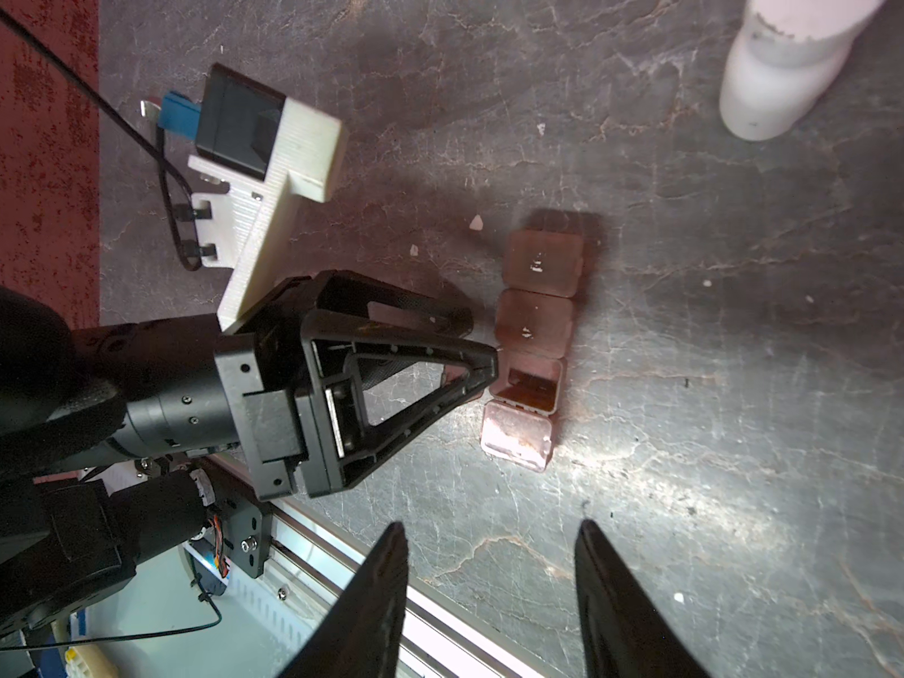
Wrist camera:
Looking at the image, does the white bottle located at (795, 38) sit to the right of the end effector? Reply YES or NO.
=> YES
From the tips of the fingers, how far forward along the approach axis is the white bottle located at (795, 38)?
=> That'd be 62 mm.
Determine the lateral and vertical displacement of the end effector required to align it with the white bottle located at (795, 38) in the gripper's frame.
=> Shift 85 mm to the right and 107 mm up.
